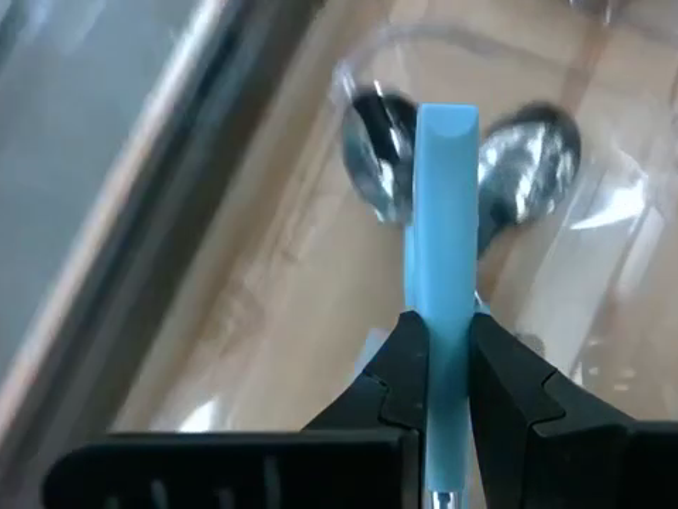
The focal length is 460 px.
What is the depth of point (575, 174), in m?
0.133
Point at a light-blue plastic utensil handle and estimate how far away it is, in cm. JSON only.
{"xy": [445, 185], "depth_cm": 9.0}
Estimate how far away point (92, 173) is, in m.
0.154
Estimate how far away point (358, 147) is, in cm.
13.0
